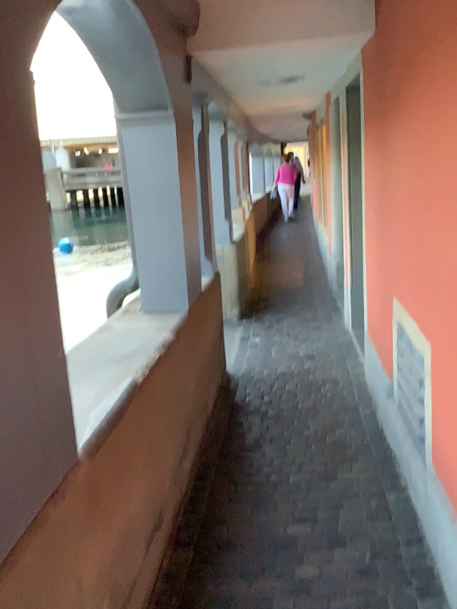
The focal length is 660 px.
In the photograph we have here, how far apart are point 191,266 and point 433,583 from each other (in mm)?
2208

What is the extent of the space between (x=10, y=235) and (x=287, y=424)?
252 centimetres

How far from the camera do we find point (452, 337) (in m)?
1.91

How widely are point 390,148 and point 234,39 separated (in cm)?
113

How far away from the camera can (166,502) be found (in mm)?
2585

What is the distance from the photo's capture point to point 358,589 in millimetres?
2146

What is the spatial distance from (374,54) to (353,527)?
2.09 meters

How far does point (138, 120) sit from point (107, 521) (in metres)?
1.96

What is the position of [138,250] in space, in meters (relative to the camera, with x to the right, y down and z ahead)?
(-0.45, -0.26, 3.29)

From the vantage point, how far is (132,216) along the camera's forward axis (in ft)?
10.7

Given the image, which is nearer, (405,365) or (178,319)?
(405,365)

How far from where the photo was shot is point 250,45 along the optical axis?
3.52 metres

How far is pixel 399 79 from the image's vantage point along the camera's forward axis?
8.59 feet

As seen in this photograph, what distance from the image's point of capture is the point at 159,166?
3.24m

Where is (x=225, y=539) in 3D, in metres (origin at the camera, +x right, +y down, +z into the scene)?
(-0.01, 0.91, 2.52)

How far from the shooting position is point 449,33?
1833mm

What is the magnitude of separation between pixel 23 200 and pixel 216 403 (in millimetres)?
2715

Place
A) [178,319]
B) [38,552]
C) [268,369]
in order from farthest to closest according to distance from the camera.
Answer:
[268,369] → [178,319] → [38,552]

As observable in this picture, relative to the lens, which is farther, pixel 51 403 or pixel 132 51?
pixel 132 51

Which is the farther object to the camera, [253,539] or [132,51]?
[132,51]

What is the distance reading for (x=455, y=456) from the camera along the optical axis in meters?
1.79

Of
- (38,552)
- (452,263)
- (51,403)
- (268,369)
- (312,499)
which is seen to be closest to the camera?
(38,552)

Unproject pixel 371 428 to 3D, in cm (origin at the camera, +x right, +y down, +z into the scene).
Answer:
(76, 66, 348)
